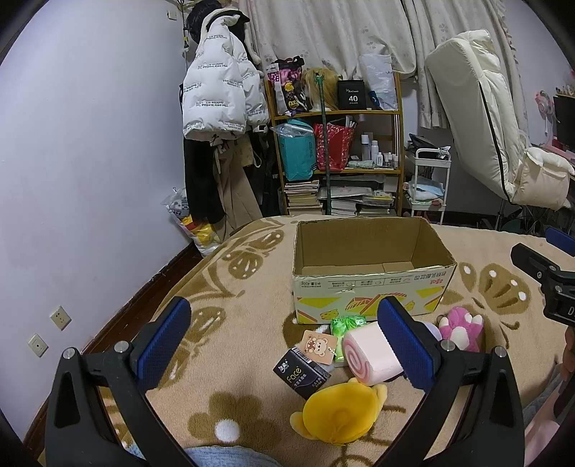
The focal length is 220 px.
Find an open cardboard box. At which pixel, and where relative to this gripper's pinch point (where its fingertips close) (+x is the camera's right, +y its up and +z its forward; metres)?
(363, 283), offset (0.103, -0.029, 0.140)

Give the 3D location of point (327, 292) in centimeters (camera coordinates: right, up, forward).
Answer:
(5.8, -7.8, 28.5)

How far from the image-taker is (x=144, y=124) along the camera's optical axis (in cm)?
91.8

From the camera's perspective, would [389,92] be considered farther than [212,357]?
Yes

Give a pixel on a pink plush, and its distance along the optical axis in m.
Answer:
(461, 329), 0.230 m

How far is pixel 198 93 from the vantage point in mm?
728

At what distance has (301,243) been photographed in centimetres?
41.4

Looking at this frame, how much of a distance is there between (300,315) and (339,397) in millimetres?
147

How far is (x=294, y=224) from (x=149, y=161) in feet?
3.03

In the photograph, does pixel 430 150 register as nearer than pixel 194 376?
No

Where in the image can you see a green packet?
[346, 323]

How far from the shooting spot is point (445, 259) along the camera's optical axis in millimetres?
281

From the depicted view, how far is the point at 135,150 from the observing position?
905 millimetres

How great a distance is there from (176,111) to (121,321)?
1247mm

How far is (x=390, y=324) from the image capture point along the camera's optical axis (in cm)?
8.8

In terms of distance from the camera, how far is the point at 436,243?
312mm

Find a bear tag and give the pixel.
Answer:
(318, 346)

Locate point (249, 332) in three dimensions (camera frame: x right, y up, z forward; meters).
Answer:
(-0.057, -0.162, 0.338)

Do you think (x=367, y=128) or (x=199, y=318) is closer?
(x=199, y=318)

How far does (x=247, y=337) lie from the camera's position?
1.079ft

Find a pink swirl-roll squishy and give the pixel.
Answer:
[370, 353]

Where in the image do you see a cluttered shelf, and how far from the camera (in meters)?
(337,151), 1.082 meters

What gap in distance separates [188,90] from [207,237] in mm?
800
